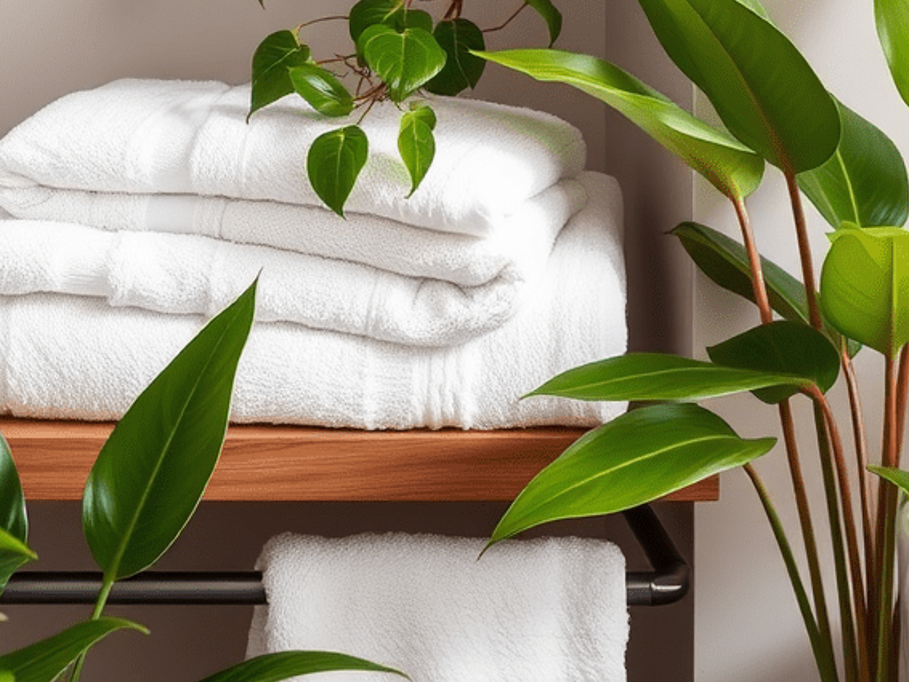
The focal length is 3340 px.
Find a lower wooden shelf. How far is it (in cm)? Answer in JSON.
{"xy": [321, 466], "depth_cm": 174.1}
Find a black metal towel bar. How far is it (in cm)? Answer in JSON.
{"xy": [254, 589], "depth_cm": 178.8}
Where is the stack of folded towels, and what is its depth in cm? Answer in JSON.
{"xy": [233, 217], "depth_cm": 176.0}
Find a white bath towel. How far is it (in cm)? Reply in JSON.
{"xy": [276, 358], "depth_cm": 174.4}
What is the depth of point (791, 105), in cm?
166.9
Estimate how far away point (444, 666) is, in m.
1.77
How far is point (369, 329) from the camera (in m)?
1.74
